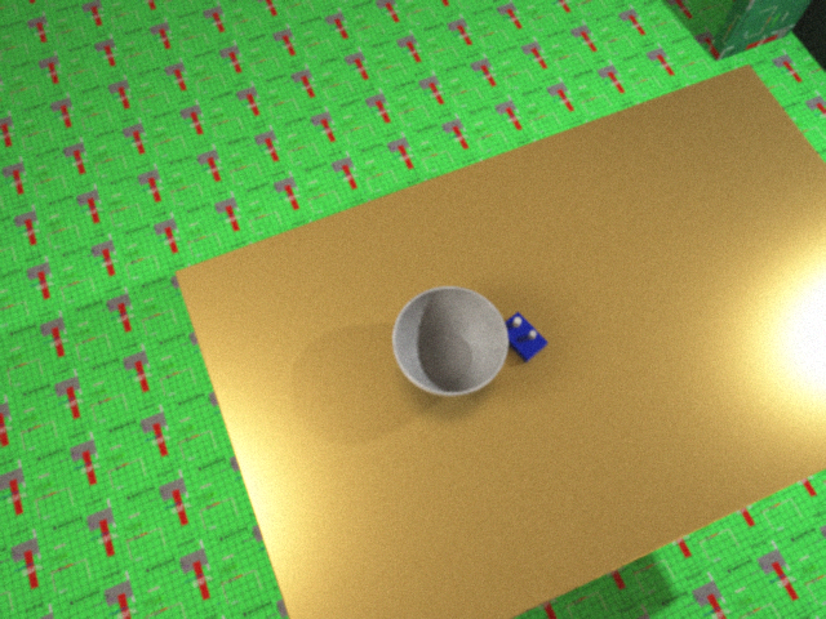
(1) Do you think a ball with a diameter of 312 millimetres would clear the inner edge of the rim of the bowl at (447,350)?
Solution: No.
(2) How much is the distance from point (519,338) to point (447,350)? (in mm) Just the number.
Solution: 118
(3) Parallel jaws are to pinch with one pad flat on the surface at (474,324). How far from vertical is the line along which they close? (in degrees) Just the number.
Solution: 55
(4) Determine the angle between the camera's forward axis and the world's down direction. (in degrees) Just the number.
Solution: 22
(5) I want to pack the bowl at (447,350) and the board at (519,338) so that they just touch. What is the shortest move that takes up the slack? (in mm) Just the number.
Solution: 29
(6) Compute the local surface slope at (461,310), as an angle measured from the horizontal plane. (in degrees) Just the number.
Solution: 60
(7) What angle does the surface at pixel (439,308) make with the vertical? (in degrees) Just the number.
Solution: 30
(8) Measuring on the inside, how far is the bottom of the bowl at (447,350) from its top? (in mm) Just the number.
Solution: 81
